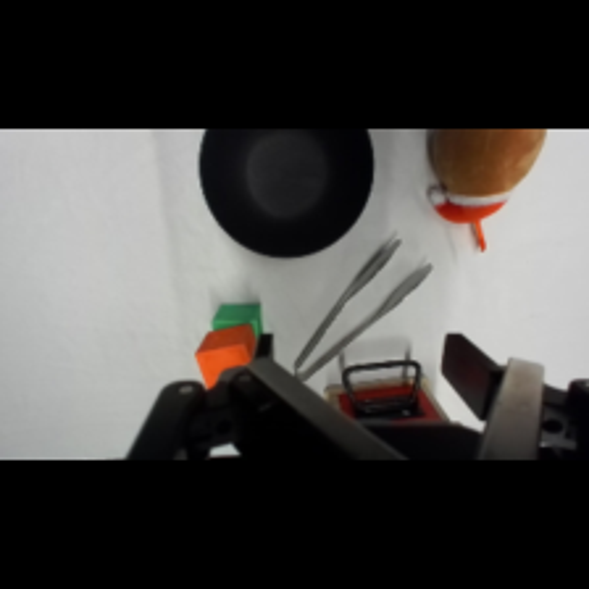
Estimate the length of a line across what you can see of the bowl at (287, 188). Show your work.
Real size ≈ 16.9 cm
Edges: (203, 193), (369, 193)
Size in the image = 369 − 203 = 166 px
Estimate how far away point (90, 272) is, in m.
0.41
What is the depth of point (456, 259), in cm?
40.3
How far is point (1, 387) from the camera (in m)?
0.46
